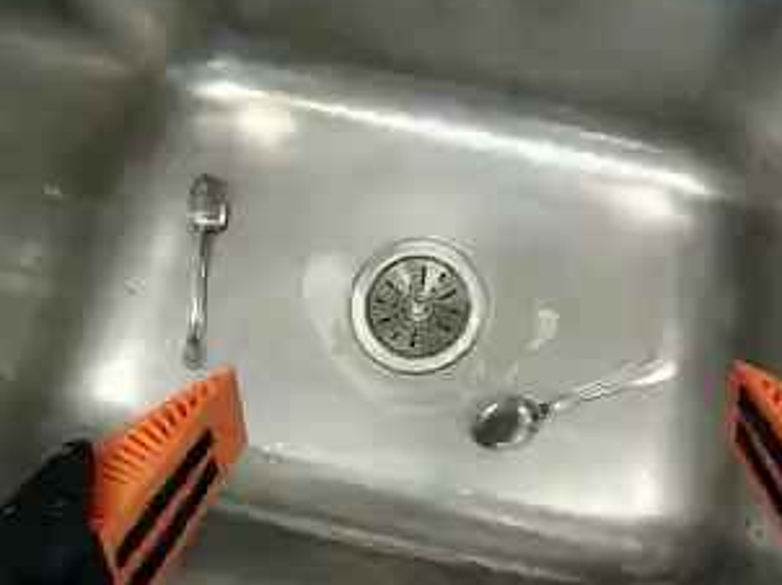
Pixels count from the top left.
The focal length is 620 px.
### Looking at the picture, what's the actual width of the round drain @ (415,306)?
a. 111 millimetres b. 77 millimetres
a.

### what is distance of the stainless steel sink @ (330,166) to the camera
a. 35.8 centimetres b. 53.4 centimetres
b.

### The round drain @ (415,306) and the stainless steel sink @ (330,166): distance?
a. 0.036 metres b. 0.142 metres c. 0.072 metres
b.

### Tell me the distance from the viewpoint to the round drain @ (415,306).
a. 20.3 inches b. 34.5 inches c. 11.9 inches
a.

